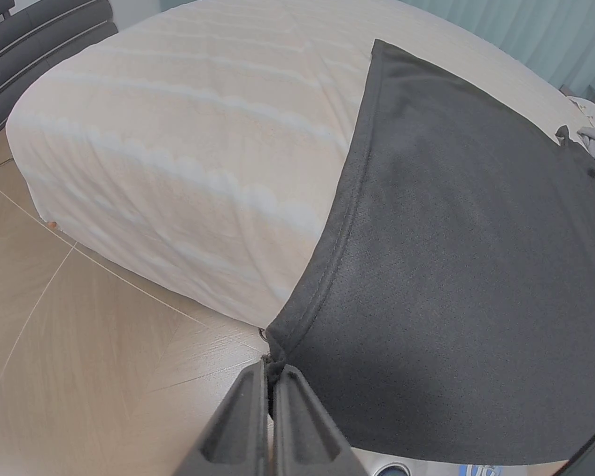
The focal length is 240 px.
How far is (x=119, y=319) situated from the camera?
0.461 meters

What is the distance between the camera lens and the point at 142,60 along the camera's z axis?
22.4 cm

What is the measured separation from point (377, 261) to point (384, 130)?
12.2 cm

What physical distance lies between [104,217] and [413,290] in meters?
0.313

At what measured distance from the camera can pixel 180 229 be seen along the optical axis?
0.191m

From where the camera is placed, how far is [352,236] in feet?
0.488

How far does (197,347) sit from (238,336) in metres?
0.096

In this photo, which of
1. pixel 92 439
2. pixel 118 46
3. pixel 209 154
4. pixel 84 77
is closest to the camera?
pixel 209 154

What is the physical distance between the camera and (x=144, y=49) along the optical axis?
24.3 centimetres

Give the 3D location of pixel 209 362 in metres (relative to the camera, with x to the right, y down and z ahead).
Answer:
(-0.183, 0.267, 0.464)

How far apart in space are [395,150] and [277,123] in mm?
98

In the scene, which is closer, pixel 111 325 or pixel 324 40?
pixel 324 40

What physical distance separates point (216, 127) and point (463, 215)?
0.198m

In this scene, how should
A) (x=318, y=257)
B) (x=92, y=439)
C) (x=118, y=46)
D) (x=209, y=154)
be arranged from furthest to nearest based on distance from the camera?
(x=92, y=439) > (x=118, y=46) > (x=209, y=154) > (x=318, y=257)

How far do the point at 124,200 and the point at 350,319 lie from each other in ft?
0.709

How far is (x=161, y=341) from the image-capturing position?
463 millimetres

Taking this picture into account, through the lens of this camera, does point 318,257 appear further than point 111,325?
No

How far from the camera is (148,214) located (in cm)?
19.1

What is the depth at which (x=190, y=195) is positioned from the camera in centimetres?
16.9

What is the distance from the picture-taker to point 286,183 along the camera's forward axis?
0.163m

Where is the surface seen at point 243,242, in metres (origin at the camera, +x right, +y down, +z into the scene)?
(-0.041, 0.004, 0.182)

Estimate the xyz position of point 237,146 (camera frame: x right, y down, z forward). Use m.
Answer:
(-0.043, -0.068, 0.171)

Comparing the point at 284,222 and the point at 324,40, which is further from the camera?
the point at 324,40
